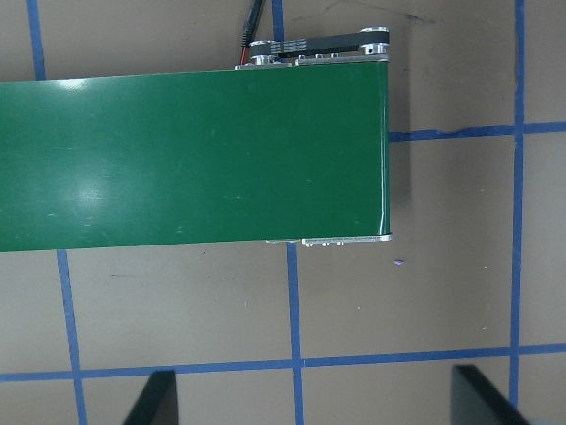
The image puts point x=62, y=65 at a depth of 0.45 meters.
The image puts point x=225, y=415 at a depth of 0.51 meters.
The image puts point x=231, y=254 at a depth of 0.48 meters.
